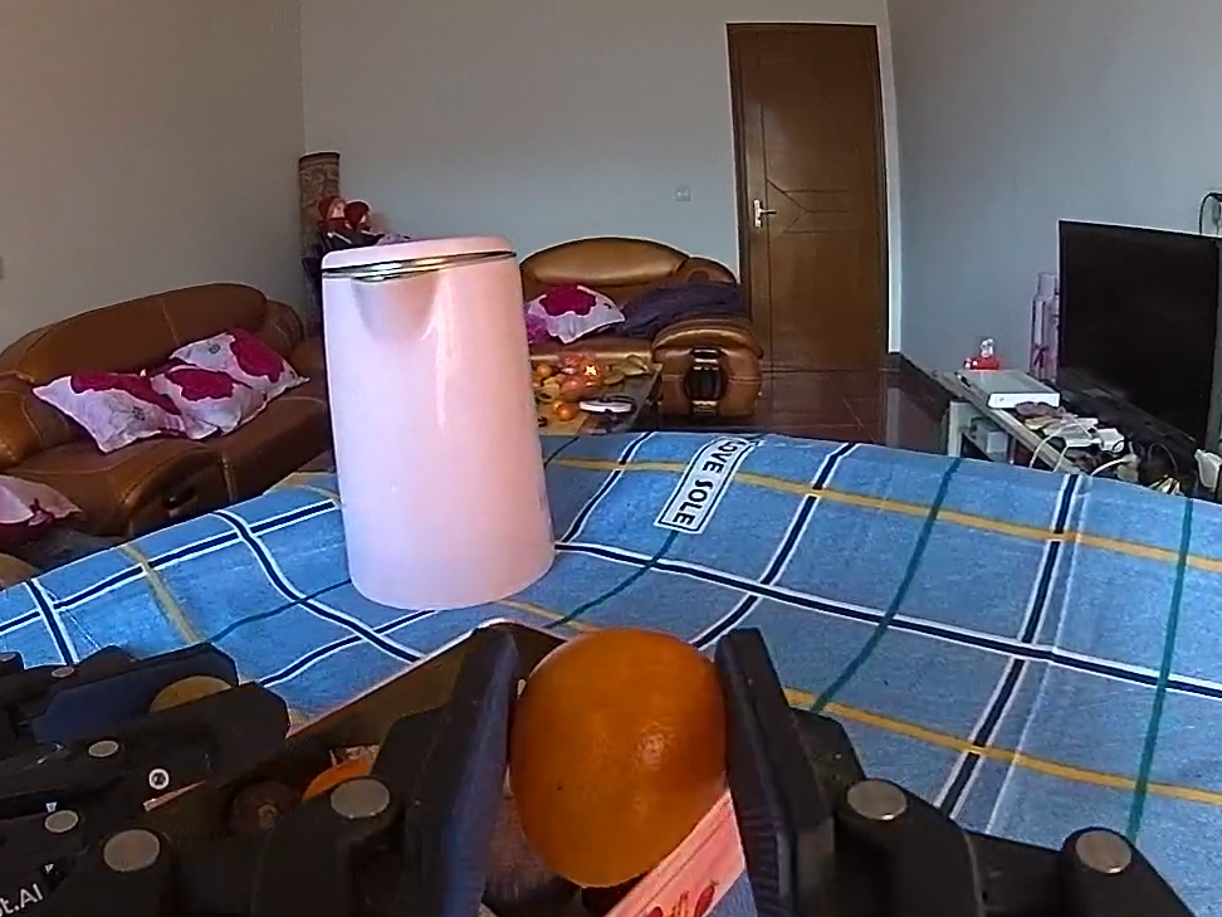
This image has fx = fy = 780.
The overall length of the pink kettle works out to 8.4 in.
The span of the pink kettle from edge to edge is 4.9 in.
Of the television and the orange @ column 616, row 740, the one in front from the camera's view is the orange.
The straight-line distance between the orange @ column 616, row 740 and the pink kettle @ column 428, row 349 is 13.5 in.
